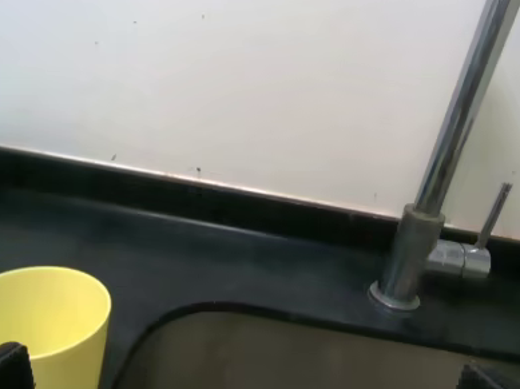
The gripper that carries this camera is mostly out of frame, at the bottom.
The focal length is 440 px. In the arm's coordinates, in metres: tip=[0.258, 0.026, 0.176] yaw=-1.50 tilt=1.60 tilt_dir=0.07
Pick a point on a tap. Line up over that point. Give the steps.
Tap: at (453, 153)
Going straight down, the gripper lands: below the image
Gap right in the image ≈ 0.170 m
Gap up in the image ≈ 0.277 m
Image right, in the arm's axes = (cos(yaw), sin(yaw)) = (cos(-1.50), sin(-1.50)) = (0.071, -0.997)
Image up, in the arm's axes = (-sin(yaw), cos(yaw)) = (0.997, 0.071)
Move = gap right * image right + gap up * image up = 0.170 * (0.071, -0.997) + 0.277 * (0.997, 0.071) = (0.288, -0.150) m
Target = tip + move = (0.258, 0.026) + (0.288, -0.150) = (0.546, -0.124) m
Length of the move = sqrt(0.288^2 + (-0.150)^2) = 0.325 m
Already lined up (within 0.02 m)? 0.325 >= 0.02, so no
